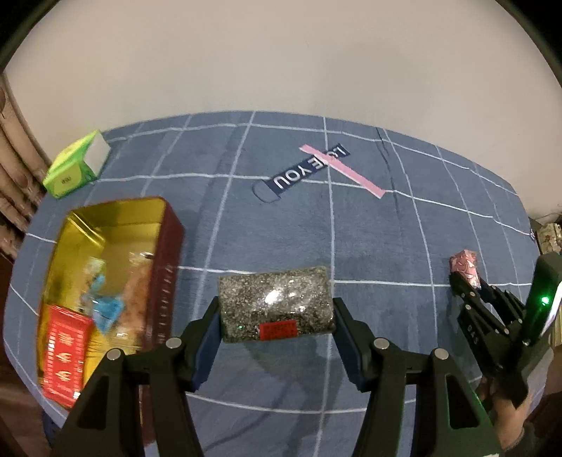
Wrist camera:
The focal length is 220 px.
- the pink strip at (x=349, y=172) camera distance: 27.4 cm
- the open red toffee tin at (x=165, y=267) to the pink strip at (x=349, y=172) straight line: 25.2 cm
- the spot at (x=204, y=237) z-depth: 22.4 cm
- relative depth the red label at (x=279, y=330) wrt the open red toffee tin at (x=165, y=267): -8.3 cm
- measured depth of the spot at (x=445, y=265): 20.9 cm
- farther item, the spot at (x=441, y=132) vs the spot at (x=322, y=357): the spot at (x=441, y=132)
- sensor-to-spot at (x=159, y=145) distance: 30.8 cm
